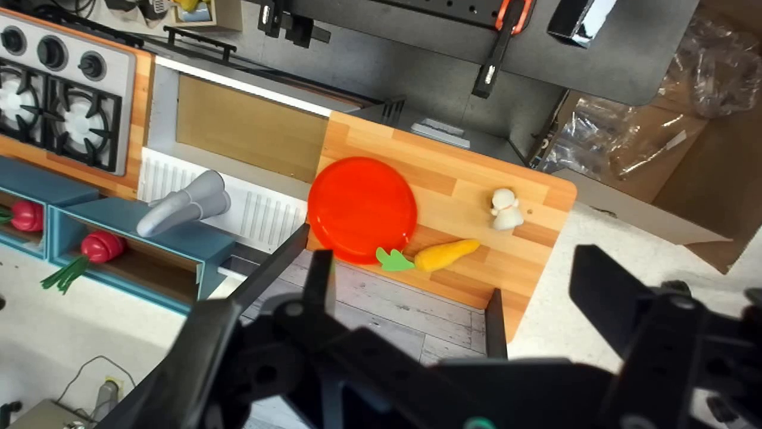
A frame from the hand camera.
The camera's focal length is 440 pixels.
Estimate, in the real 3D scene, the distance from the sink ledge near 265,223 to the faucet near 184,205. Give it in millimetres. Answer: 150 millimetres
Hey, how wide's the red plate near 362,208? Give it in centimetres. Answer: 17.9 centimetres
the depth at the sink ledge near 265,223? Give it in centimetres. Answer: 77.2 centimetres
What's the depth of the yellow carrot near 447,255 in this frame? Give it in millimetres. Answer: 693 millimetres
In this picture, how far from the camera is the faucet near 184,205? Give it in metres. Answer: 0.656 metres
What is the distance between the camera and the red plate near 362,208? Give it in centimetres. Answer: 72.1 centimetres
